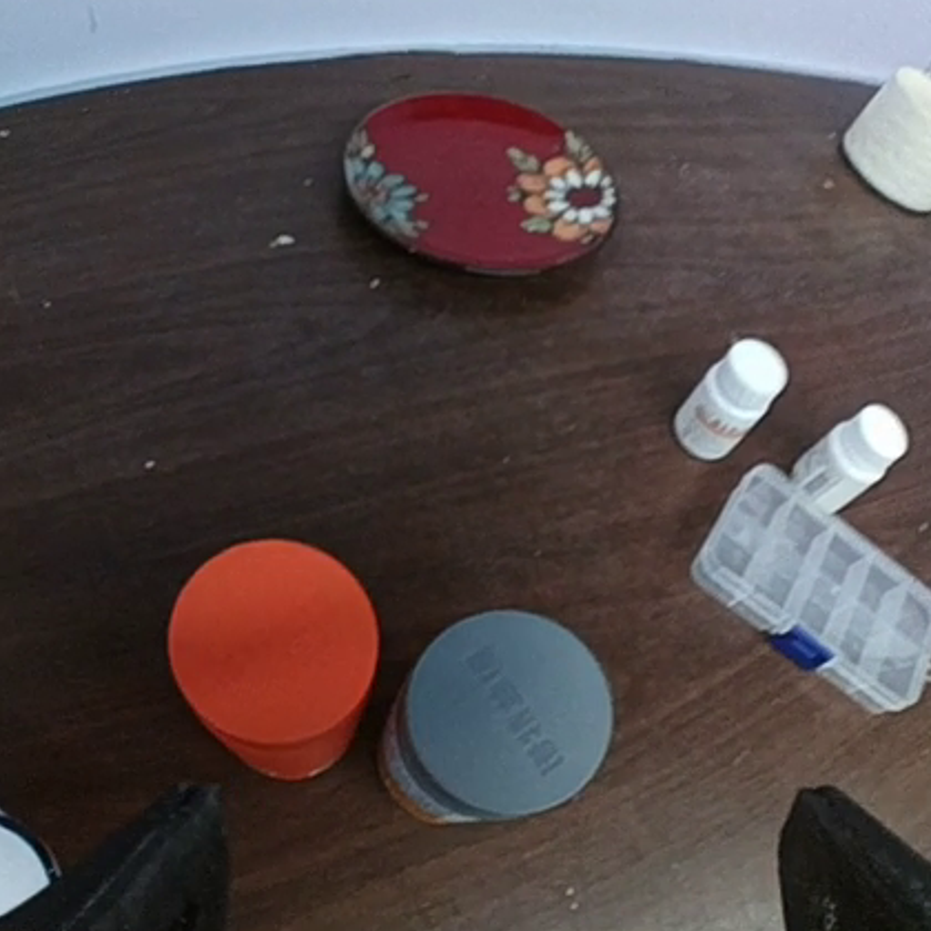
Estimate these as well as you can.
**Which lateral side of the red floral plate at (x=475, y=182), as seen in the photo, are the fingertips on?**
right

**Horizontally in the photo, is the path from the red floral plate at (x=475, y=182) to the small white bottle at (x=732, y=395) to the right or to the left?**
right

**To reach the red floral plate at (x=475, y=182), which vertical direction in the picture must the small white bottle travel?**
up

